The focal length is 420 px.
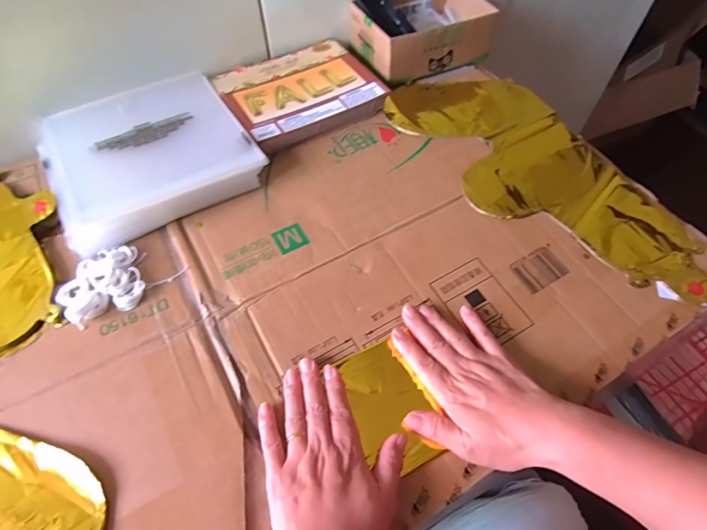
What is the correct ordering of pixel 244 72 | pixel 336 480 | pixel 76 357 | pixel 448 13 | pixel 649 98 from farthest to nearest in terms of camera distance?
1. pixel 649 98
2. pixel 448 13
3. pixel 244 72
4. pixel 76 357
5. pixel 336 480

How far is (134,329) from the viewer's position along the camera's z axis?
41.1 centimetres

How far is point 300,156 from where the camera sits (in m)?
0.544

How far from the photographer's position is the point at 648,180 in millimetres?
1887

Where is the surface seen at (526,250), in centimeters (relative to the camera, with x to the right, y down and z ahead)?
(19.3, -1.6, 46.0)

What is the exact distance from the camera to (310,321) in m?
0.415

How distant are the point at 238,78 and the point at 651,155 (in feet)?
6.382

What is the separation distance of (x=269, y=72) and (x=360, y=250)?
327 mm

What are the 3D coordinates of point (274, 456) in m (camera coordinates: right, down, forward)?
(-0.063, 0.152, 0.335)

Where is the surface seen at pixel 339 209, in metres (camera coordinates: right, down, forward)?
(-0.016, -0.065, 0.490)

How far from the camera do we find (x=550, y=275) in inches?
17.46

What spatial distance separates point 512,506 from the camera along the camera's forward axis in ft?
1.609

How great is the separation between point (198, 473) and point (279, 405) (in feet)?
0.261

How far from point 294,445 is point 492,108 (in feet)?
1.589

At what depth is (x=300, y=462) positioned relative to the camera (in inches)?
12.92

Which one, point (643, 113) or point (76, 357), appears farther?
point (643, 113)

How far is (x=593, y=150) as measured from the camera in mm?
533

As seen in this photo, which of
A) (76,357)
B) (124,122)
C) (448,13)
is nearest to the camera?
(76,357)

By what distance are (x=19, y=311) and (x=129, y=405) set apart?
0.159 meters

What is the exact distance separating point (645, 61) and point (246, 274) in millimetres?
1645

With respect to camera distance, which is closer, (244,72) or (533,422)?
(533,422)

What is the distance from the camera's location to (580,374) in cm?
39.1

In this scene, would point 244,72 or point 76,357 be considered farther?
point 244,72
